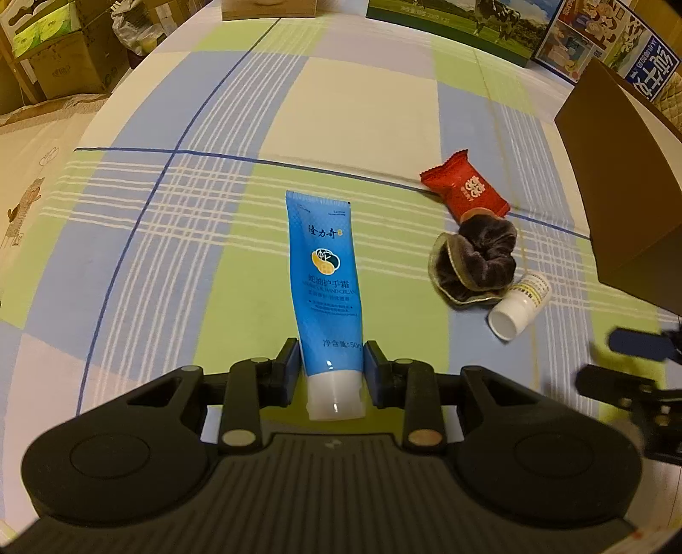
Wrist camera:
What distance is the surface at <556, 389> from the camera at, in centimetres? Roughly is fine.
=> Its depth is about 17 cm.
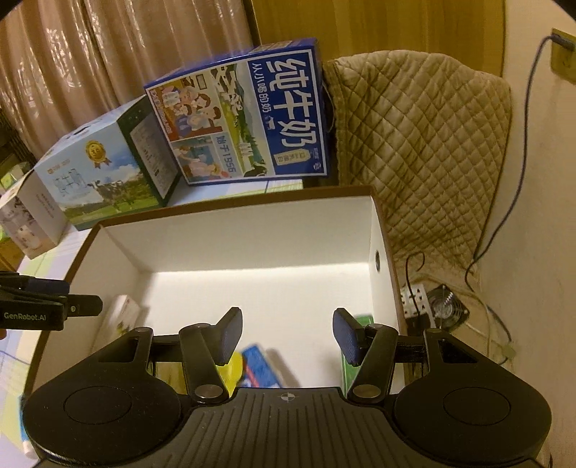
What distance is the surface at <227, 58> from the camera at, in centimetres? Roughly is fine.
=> Its depth is about 31 cm.
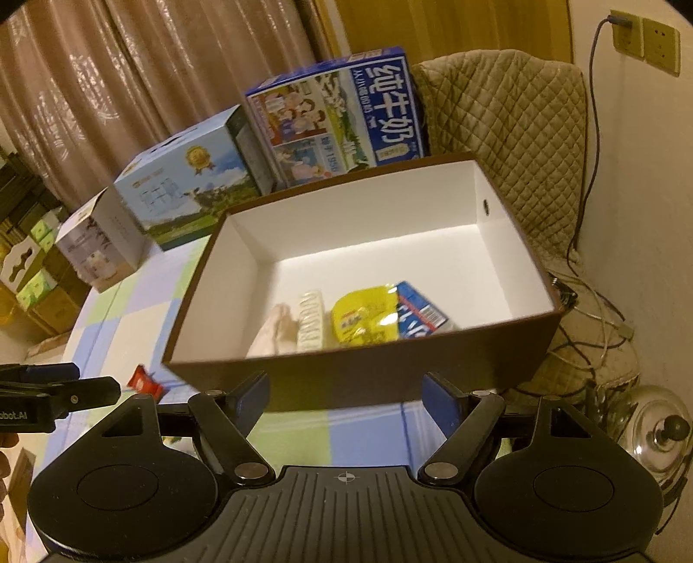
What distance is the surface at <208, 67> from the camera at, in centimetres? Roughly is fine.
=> Its depth is about 106 cm.
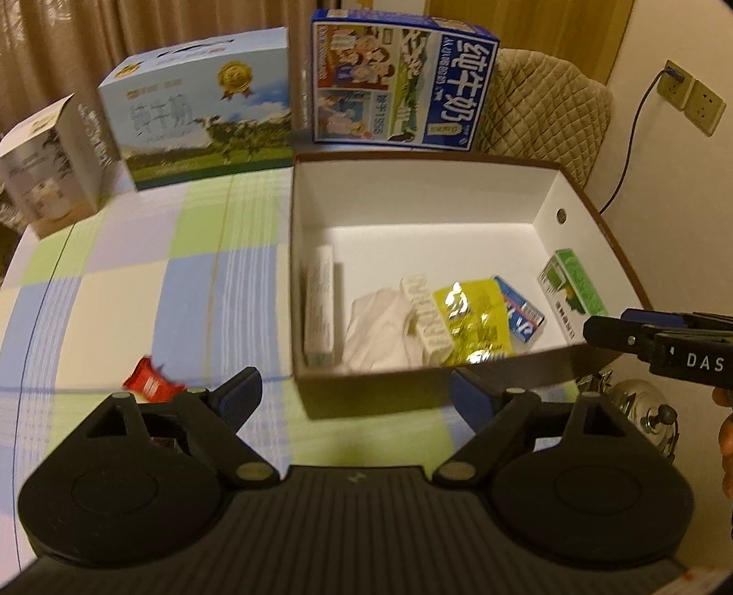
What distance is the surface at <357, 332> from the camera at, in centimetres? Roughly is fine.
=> Its depth is about 32 cm.
